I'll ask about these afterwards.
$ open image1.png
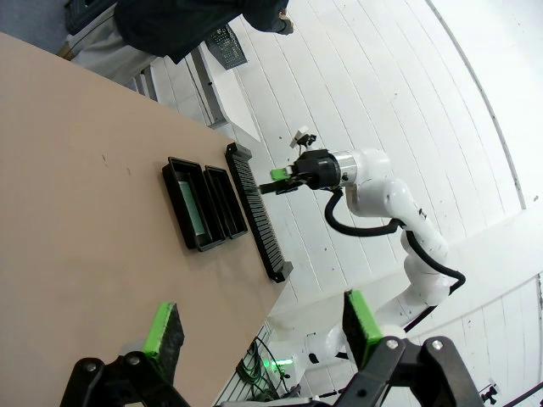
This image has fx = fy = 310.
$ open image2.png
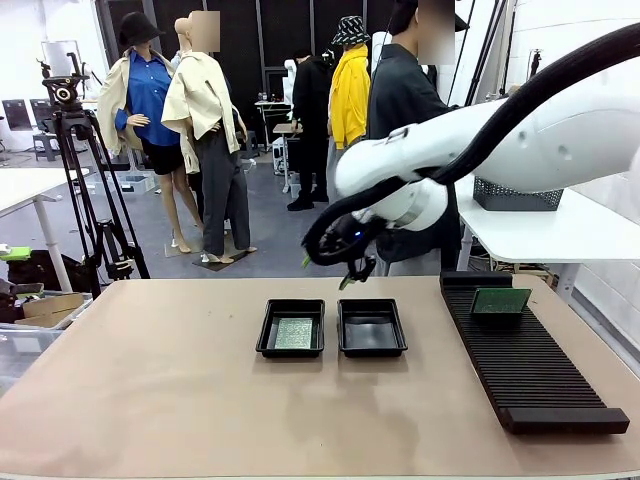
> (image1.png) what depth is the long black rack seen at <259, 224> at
around 1.00 meters
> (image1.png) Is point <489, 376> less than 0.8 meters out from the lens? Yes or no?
no
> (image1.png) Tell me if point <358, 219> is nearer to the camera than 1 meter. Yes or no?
no
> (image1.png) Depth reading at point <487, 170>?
around 1.83 meters
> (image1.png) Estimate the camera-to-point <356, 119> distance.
around 2.06 meters
